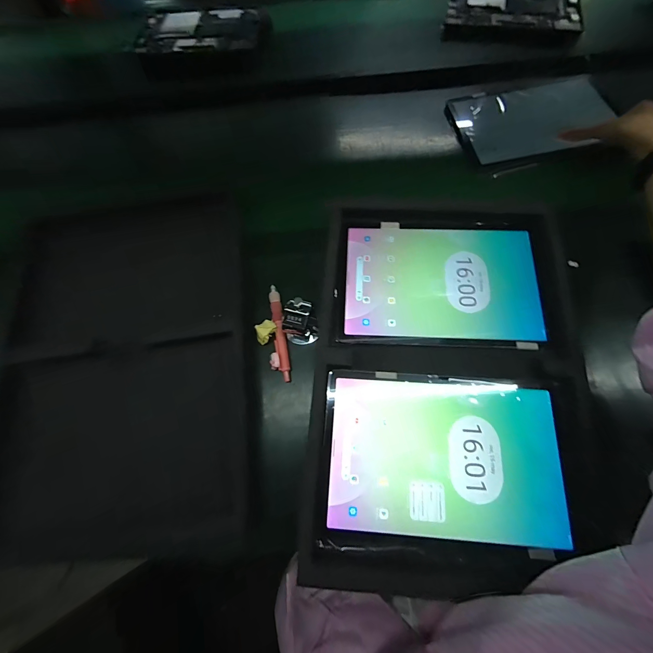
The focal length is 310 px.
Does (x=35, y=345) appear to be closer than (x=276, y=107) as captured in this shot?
Yes

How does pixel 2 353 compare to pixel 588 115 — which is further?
pixel 588 115

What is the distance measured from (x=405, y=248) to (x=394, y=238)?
2.2 centimetres

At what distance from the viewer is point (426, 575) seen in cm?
30.1

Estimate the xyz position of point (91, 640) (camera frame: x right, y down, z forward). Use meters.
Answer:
(-0.474, 0.631, 0.682)

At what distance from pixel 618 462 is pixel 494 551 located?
0.507ft

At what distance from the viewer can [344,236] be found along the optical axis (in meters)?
0.402

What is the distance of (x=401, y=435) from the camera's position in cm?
33.9

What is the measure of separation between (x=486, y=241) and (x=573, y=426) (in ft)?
0.769

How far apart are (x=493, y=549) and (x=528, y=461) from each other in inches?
3.68

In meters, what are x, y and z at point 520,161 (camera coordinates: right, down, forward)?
(0.292, -0.250, 0.441)

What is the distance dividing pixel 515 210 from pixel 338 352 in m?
0.309

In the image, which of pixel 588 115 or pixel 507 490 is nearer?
pixel 507 490

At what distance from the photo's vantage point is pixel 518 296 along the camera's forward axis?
37.3 cm

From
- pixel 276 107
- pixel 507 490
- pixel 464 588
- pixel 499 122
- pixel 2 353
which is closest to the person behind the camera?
pixel 464 588

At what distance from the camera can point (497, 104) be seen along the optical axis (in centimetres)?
49.8

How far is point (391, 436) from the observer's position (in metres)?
0.339

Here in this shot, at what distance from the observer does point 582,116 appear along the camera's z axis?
1.606 ft

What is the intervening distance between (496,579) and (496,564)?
12mm

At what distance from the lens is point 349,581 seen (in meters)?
0.299

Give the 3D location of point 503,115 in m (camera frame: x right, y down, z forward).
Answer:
(0.296, -0.355, 0.487)

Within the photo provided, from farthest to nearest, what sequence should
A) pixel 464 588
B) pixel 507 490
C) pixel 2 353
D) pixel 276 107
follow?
pixel 276 107, pixel 2 353, pixel 507 490, pixel 464 588

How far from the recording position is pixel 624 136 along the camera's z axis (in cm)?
37.2
